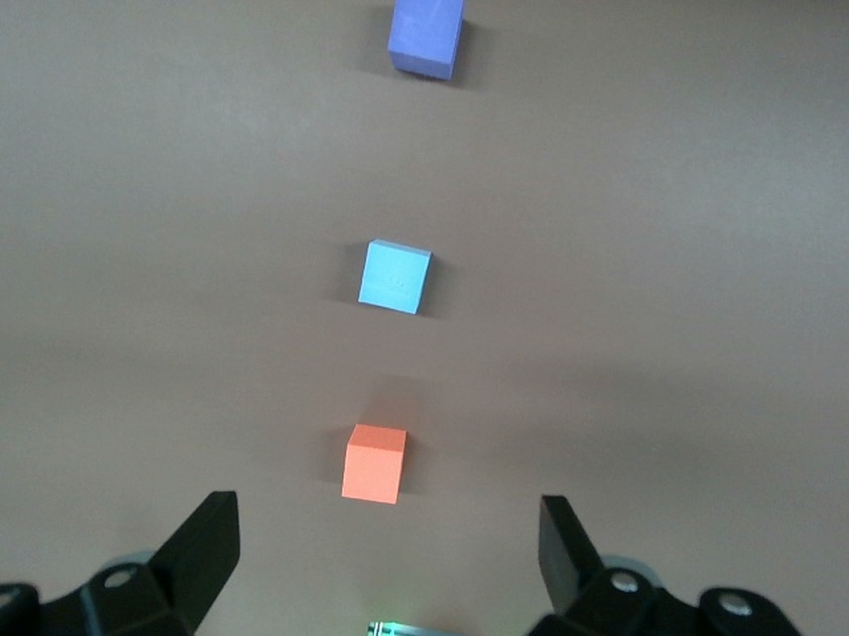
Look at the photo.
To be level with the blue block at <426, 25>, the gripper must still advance 34 cm.
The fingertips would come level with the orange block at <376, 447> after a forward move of 39 cm.
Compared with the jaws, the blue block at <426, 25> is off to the right.
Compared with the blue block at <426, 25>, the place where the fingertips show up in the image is lower.
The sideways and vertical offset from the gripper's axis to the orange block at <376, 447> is 4 cm to the left and 12 cm down.
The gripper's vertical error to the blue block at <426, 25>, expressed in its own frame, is 29 cm up.
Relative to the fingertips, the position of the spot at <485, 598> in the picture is lower.
